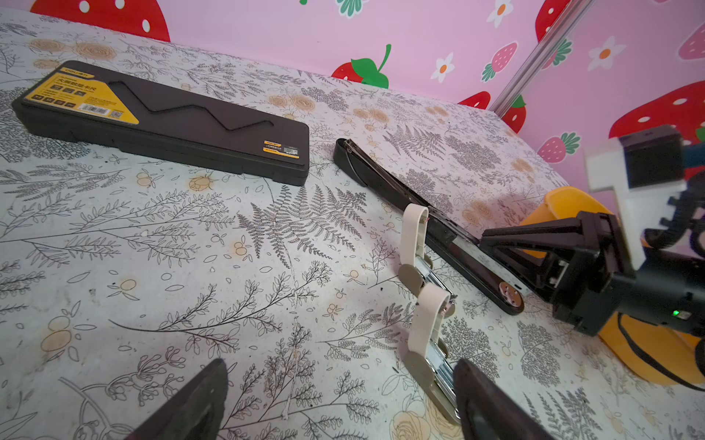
Relative to the camera, the point at (503, 398) sits at a depth of 2.8 inches.
The z-distance from the camera to the point at (417, 262) is 9.6 inches.
Looking at the point at (508, 303) and the point at (218, 18), what sits nearer the lens is the point at (508, 303).
The scene depth at the flat black case located at (163, 122) is 9.5 inches.
The point at (149, 53) and the point at (579, 49) differ in depth, and the closer of them is the point at (149, 53).
Between the flat black case located at (163, 122) and the point at (579, 49), the distance is 35.2 inches.
The estimated depth of the point at (432, 58) from the camera is 22.9 inches.
The segment joining the point at (503, 398) and the point at (218, 18) has a length of 21.9 inches.
